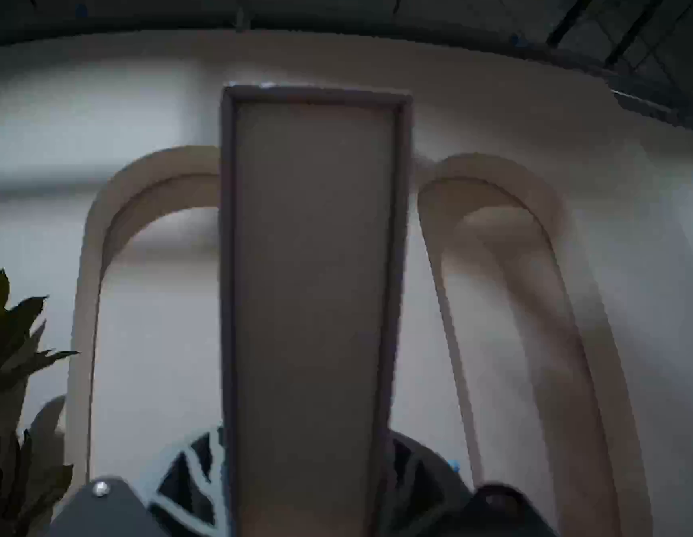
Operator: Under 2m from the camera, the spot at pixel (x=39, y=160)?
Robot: Yes
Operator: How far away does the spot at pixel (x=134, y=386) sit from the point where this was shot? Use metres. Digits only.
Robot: 1.28
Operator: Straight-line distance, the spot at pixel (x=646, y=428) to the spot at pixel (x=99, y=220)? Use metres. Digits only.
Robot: 2.36
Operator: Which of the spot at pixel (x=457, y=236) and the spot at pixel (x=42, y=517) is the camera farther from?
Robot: spot at pixel (x=457, y=236)
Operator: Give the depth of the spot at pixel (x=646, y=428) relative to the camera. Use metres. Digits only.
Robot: 1.45
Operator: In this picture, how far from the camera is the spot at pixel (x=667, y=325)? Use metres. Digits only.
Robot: 1.71
